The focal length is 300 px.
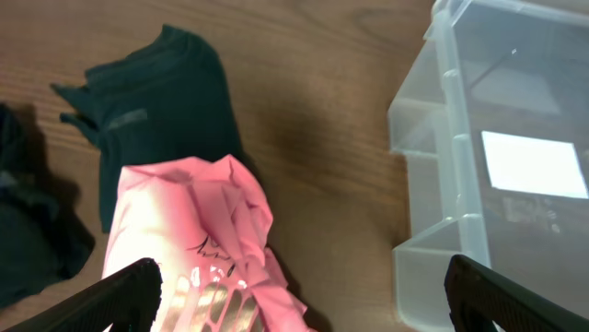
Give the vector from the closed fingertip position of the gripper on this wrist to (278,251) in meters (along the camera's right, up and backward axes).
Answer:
(-0.016, -0.044, -0.178)

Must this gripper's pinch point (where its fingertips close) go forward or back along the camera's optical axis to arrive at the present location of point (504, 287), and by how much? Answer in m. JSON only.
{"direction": "back", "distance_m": 0.027}

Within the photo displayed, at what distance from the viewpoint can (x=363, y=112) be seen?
1.132 ft

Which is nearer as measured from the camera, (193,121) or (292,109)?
(193,121)

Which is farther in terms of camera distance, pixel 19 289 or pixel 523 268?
pixel 523 268

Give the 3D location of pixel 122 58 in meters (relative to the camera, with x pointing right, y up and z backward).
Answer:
(-0.190, 0.118, -0.324)

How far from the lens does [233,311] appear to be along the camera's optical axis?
0.211 m

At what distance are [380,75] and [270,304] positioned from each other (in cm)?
29.0

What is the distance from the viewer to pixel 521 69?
29.4 cm

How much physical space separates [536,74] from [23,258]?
0.468 m

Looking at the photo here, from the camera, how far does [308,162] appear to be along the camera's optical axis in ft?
1.020

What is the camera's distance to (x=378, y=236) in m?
0.293

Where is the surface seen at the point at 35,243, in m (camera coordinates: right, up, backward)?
(-0.187, -0.055, -0.212)

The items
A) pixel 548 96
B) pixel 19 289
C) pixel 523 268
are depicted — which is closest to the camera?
pixel 19 289

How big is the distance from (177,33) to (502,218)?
0.402 metres

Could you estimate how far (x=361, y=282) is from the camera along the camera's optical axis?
274mm

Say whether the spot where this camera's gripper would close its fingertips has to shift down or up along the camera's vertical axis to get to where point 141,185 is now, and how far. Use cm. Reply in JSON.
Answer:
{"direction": "up", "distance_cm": 2.0}

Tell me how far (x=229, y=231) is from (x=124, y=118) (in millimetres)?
142

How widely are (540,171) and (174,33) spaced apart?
0.441 metres

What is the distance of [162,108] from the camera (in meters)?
0.275

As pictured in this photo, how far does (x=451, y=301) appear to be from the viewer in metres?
0.091

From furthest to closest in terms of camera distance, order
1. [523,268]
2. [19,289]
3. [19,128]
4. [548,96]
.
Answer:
1. [548,96]
2. [523,268]
3. [19,128]
4. [19,289]

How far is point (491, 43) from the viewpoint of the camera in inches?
10.48

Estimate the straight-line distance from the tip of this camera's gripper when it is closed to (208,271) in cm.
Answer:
14.3

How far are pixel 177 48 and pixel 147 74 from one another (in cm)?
4.5

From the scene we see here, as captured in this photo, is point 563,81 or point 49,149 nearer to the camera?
point 49,149

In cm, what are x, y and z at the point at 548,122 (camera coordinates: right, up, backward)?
(31.5, 5.5, -36.9)
